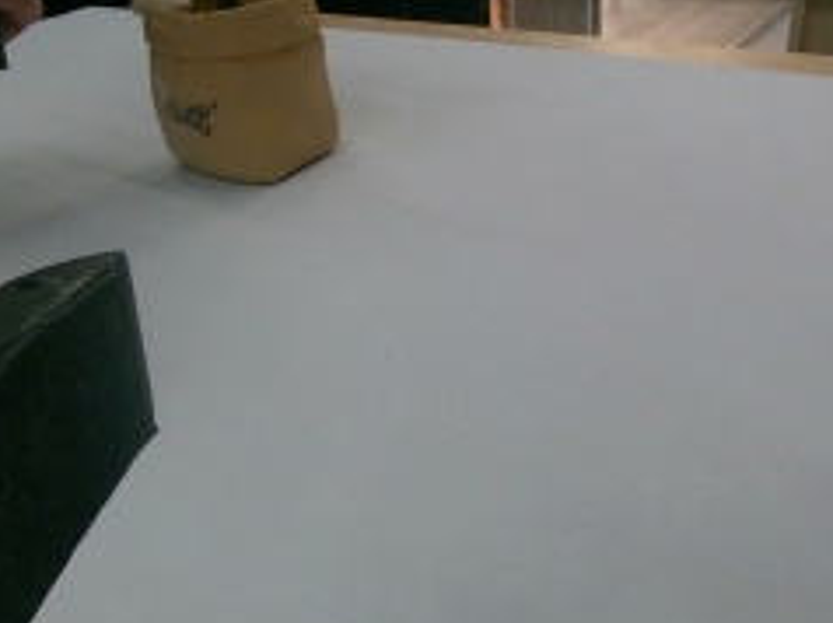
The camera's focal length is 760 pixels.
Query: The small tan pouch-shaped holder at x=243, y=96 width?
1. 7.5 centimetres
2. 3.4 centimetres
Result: 1. 7.5 centimetres
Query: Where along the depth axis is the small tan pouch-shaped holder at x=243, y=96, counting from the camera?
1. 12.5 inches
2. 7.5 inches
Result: 1. 12.5 inches
